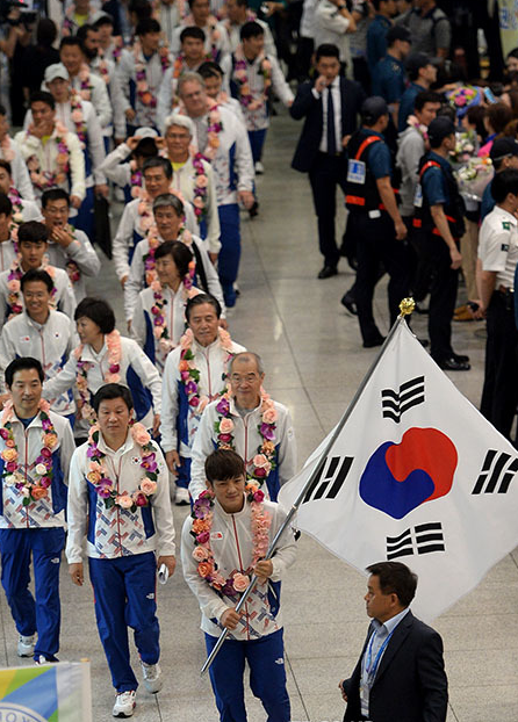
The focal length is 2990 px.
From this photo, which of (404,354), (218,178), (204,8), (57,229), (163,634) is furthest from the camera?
(204,8)

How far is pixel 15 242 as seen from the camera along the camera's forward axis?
2030 centimetres

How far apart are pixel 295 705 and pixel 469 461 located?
2.50 meters

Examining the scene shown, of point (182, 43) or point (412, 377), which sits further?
point (182, 43)

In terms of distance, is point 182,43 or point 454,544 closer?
point 454,544

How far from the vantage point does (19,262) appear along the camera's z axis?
19709 mm

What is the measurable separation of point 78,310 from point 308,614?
7.58 ft

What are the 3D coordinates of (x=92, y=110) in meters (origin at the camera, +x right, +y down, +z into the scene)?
(-1.42, -2.13, 25.46)

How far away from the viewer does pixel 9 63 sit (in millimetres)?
35028

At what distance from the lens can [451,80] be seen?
96.2 ft

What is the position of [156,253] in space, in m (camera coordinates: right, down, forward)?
(-0.64, -0.67, 18.57)

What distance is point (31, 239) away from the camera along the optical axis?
19.0m

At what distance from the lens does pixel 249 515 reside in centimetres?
1345

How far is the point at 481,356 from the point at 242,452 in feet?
28.1

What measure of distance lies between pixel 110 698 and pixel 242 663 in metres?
1.83

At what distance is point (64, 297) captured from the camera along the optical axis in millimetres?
19102

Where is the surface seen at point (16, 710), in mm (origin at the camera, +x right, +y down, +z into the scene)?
(-781, 1129, 9638)

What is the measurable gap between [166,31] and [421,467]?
1941 centimetres

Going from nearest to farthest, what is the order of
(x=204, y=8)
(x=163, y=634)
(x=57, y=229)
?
(x=163, y=634), (x=57, y=229), (x=204, y=8)

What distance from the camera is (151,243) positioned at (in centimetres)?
1979

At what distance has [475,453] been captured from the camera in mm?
12686

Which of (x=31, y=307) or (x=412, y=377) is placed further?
(x=31, y=307)

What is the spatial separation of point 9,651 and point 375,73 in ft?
44.5
